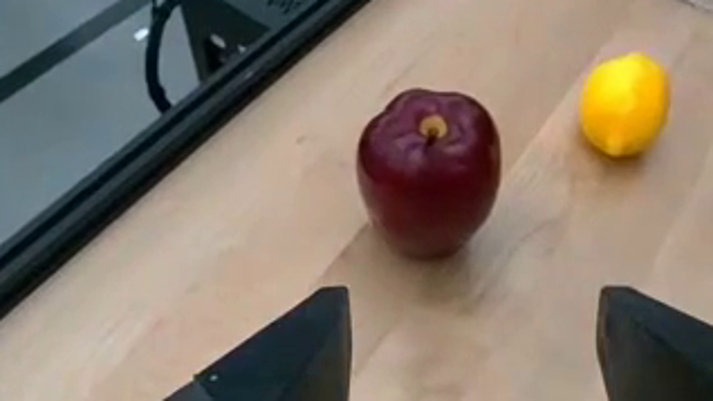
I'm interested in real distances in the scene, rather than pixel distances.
How much distance lies between the point at <519, 3> and the point at <30, 68>, point to point? 1546 mm.
How far off is the point at <595, 128> from whoever took this picture? 409 mm.
Tell me the distance from the camera to the point at <586, 135>. 419 mm.
Estimate the distance from the camera to the point at <519, 3>. 522 mm.
Estimate the distance from the camera to the point at <595, 260>. 378 mm.
